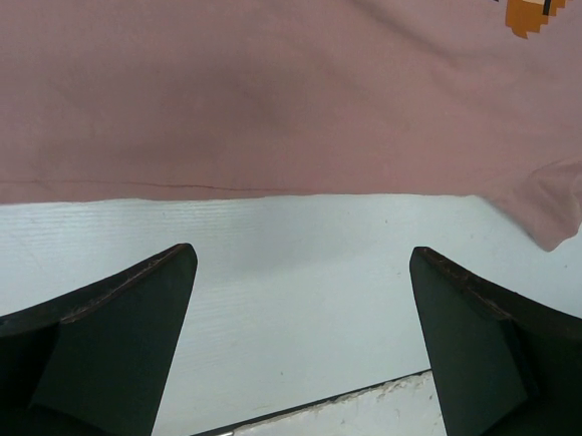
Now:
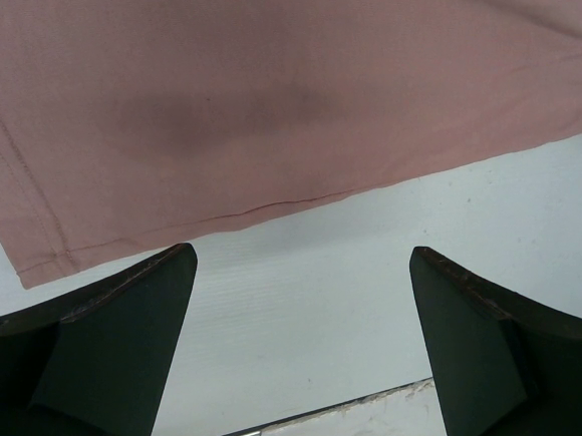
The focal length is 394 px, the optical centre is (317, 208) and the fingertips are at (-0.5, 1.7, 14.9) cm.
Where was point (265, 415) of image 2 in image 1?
[237, 412]
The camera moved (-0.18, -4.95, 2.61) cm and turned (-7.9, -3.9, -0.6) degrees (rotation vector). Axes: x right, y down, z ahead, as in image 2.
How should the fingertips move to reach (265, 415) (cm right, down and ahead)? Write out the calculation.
Same point in image 1: (237, 412)
Lens distortion: small
Without the rotation = (237, 412) rotated by (7.9, 3.9, 0.6) degrees = (267, 345)
Shift in y = 345 − 415 = -70 px
Pixels from centre = 345 − 208 = 137 px
Depth = (focal length × move down − pixels from centre × move ahead) ÷ shift = (394 × (-4.95) − 137 × 2.61) ÷ (-70) = (-1950.3 − 357.57) ÷ (-70) = -2307.87 ÷ (-70) = 33.0 cm
Right of the camera ≈ -4.4 cm
Down from the camera ≈ 17.5 cm
From the fingertips = (right, down, depth) − fingertips = (-4.4, 17.5, 33.0) − (-0.5, 1.7, 14.9) = (-3.9, 15.8, 18.1) cm
Between the fingers? no
